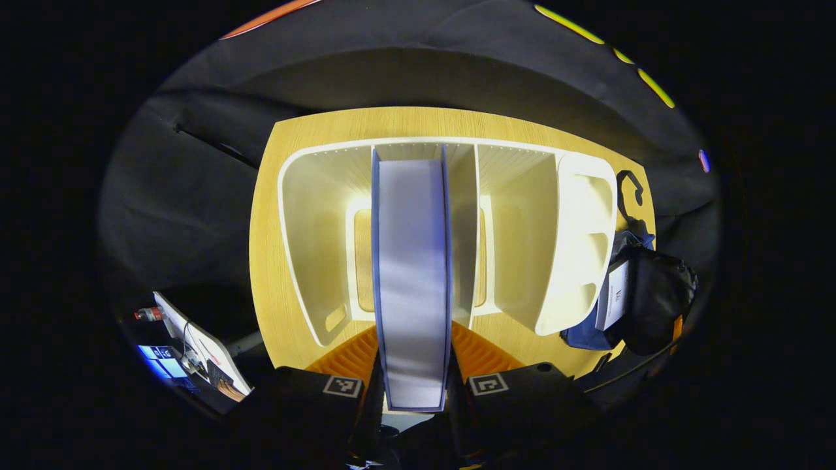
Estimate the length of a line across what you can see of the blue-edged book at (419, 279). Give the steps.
Real span ≈ 4.1 cm
Opposite edges: (373, 281), (451, 279)
Apparent span = √((451 − 373)² + (281 − 279)²) = 78 px
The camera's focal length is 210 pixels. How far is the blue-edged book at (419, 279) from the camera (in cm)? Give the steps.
Distance from the camera = focal length × real span / apparent span = 210 × 4.1 / 78 = 11.0 cm
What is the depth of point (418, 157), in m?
0.168
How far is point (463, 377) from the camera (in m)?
0.073
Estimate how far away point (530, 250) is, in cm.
21.7
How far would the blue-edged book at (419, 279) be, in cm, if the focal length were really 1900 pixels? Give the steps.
Distance from the camera = focal length × real span / apparent span = 1900 × 4.1 / 78 = 99.9 cm
